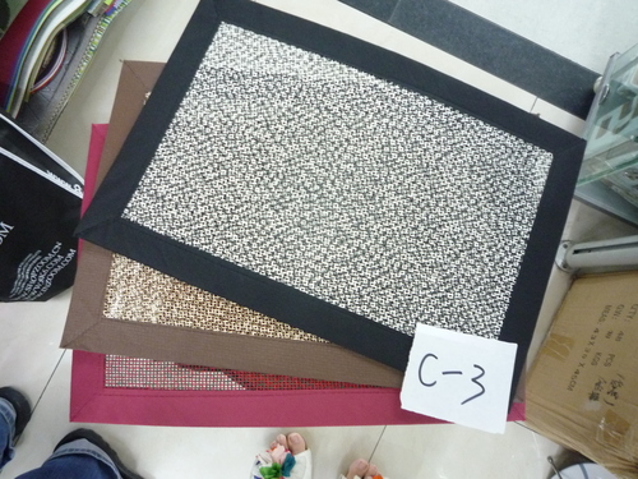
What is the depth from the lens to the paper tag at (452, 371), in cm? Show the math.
Opposite edges: (406, 367), (510, 389)
Physical size across the line of sight ~ 20.0 cm
Apparent size = sqrt((510 - 406)**2 + (389 - 367)**2) = 106 px
Focal length ~ 460 px
Distance from the camera = focal length * physical size / apparent size = 460 * 20.0 / 106 = 86.8 cm
